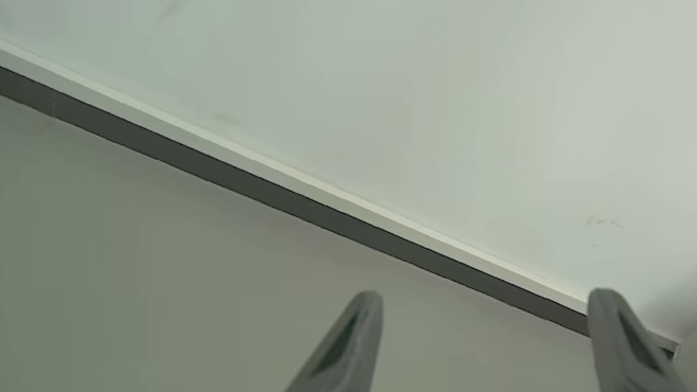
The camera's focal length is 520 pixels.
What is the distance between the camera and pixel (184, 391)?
523 mm.

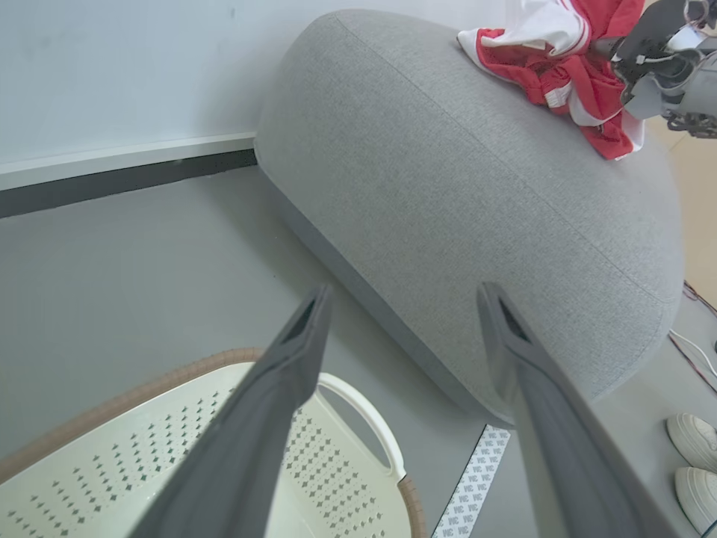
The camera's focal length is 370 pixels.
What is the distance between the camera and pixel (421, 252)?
403 mm.

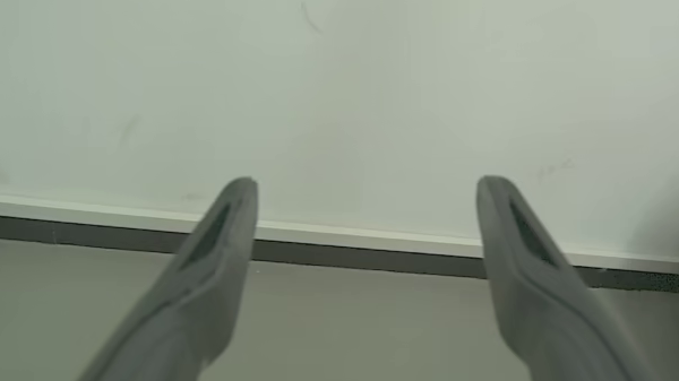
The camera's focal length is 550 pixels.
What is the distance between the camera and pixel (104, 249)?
781 mm.

